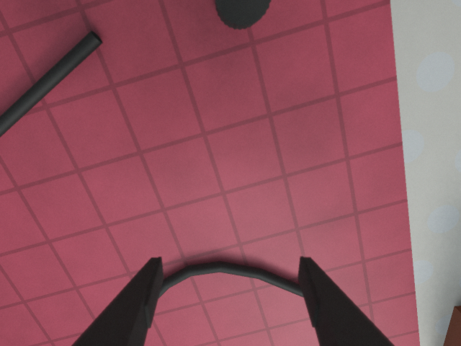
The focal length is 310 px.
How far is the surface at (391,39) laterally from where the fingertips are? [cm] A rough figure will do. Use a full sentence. Seen from the wrist camera, the surface at (391,39) is offset from the fingertips by 8 cm to the right.
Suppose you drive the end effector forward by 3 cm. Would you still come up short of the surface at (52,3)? Yes
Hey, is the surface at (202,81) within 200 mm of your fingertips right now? Yes
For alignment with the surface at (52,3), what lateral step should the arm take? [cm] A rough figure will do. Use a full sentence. The side-to-side move that centers the gripper on the surface at (52,3) is 8 cm to the left.
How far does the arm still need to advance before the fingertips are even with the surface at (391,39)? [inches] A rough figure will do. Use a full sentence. The approach-axis offset between the TCP and the surface at (391,39) is 2 in.
